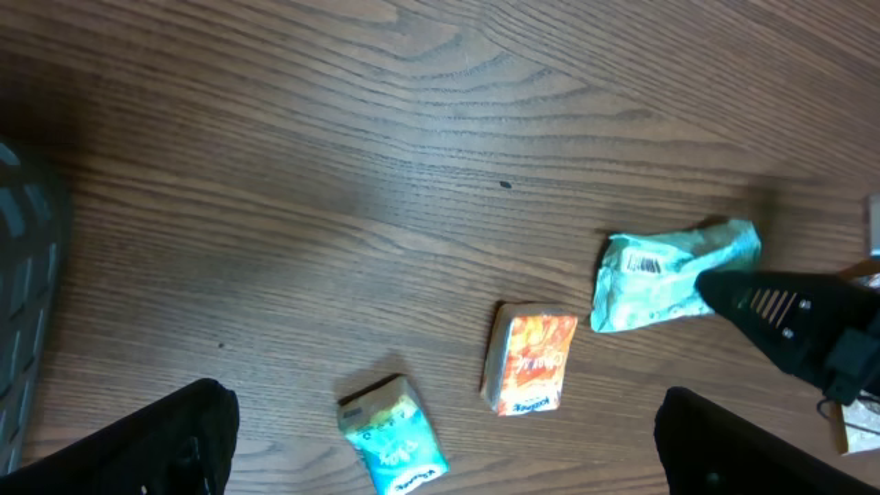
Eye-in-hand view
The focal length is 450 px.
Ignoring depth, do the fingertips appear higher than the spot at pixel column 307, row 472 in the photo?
yes

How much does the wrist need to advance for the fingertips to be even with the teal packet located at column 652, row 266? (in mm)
202

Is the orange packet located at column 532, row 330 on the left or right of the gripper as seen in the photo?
right

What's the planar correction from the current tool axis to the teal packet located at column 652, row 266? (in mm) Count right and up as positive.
146, -74

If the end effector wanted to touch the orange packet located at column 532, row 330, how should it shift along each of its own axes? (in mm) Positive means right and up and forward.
61, -107, 172

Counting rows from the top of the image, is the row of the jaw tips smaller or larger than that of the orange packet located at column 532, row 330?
larger

